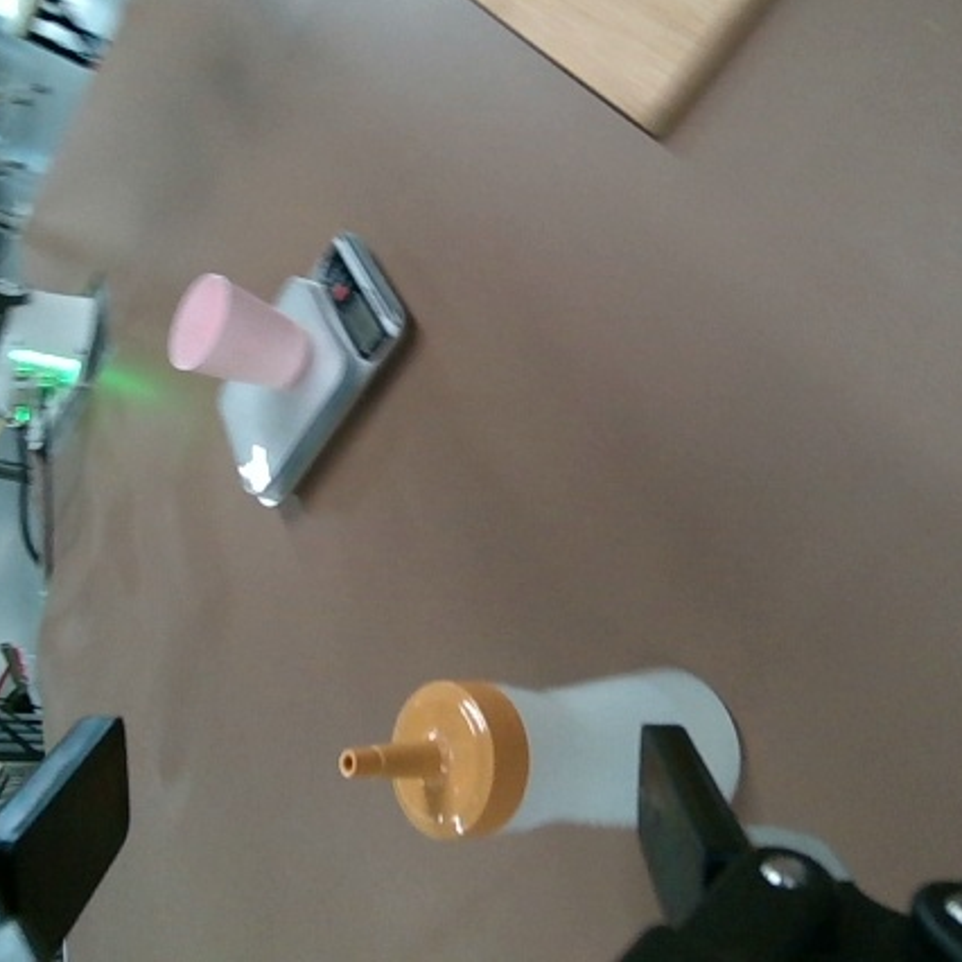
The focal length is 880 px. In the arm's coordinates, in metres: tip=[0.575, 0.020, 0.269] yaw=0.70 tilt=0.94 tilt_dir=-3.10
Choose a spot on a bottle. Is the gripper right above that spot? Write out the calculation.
Bottle: pixel (556, 757)
Spot straight below the gripper: (928, 755)
Gap right in the picture ≈ -0.082 m
Gap up in the picture ≈ 0.001 m
Picture right, in the arm's axes = (cos(yaw), sin(yaw)) = (cos(0.70), sin(0.70)) = (0.765, 0.644)
Picture up, in the arm's axes = (-sin(yaw), cos(yaw)) = (-0.644, 0.765)
Move = gap right * picture right + gap up * picture up = -0.082 * (0.765, 0.644) + 0.001 * (-0.644, 0.765) = (-0.063, -0.052) m
New position = tip + move = (0.575, 0.020) + (-0.063, -0.052) = (0.512, -0.032) m
Length of the move = sqrt((-0.063)^2 + (-0.052)^2) = 0.082 m
Lined up (within 0.02 m)? 0.082 >= 0.02, so no
